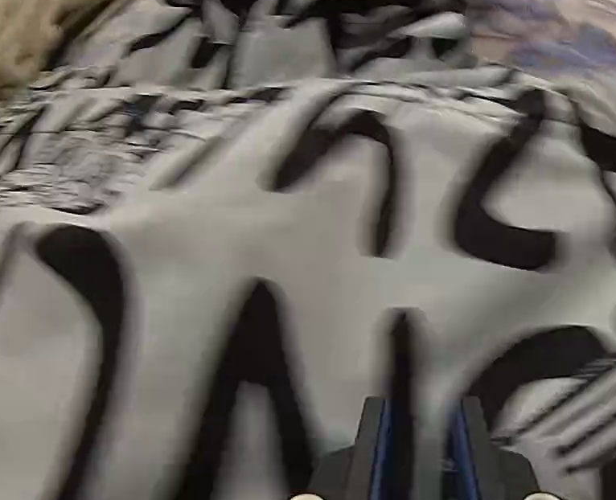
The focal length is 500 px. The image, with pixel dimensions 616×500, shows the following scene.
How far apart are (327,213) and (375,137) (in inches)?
1.42

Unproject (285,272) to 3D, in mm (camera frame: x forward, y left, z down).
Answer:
(138, 6, 6)

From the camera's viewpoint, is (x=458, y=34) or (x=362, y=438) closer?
(x=362, y=438)

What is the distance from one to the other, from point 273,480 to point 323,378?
0.029 metres

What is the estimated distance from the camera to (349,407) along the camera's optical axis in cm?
11.8

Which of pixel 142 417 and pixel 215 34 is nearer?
pixel 142 417

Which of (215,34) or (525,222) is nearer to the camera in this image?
(525,222)

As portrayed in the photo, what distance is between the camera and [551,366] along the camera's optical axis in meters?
0.113

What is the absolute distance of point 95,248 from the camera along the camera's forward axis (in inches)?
5.64

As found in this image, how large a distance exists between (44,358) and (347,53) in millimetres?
226

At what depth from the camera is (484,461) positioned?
83 mm

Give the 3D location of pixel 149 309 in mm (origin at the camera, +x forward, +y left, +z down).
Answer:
(132, 45, 16)

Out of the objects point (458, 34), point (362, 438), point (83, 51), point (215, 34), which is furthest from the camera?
point (83, 51)

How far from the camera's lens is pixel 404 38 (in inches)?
10.35

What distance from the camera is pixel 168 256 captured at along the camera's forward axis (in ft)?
0.461

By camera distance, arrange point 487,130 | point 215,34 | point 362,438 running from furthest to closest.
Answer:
point 215,34
point 487,130
point 362,438

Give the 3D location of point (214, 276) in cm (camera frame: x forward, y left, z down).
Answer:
(13.7, 2.6, 0.7)

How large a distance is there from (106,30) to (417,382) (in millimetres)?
443

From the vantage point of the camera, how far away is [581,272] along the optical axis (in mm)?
127

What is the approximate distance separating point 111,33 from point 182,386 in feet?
1.303

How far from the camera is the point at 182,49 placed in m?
0.298

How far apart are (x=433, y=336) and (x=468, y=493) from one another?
5.3 centimetres

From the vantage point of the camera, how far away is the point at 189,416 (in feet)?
0.387
